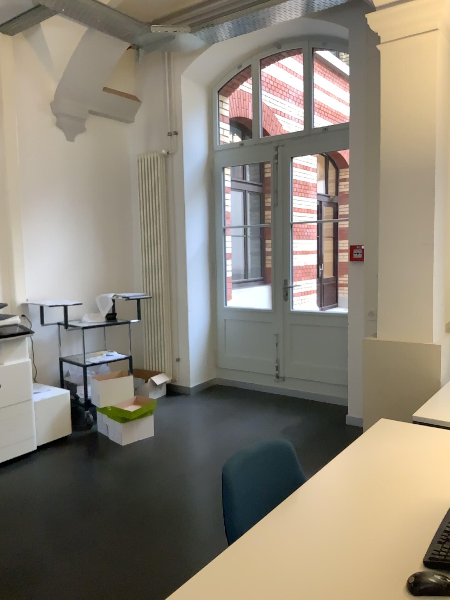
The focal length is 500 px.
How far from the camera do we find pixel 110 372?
14.7 ft

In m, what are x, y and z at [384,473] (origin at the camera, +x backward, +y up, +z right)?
(-1.81, -0.65, 0.58)

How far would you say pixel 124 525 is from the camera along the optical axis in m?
2.84

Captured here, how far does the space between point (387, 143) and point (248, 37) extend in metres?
1.92

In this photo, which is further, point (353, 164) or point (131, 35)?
point (131, 35)

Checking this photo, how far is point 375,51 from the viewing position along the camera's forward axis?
311cm

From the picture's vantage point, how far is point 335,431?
422 cm

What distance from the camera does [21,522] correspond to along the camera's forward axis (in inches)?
114

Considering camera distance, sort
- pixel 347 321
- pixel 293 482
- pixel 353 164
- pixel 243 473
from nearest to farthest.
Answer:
pixel 243 473, pixel 293 482, pixel 353 164, pixel 347 321

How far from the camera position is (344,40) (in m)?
4.06

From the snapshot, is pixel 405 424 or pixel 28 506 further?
pixel 28 506

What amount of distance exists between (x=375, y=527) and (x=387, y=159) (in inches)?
91.3

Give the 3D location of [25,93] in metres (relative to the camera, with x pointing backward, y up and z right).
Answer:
(-4.66, 1.85, -1.84)

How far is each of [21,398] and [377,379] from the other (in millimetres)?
2597

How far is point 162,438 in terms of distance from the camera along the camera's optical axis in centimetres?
418

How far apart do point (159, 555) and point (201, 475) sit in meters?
0.91

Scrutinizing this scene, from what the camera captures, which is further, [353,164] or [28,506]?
[353,164]

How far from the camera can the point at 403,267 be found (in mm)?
3100

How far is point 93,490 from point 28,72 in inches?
149

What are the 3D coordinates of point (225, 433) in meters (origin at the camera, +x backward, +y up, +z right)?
(-4.27, -1.19, 0.01)

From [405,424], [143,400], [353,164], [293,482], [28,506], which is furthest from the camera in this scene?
[143,400]

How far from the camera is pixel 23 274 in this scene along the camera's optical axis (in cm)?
469

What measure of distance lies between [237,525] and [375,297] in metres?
2.01
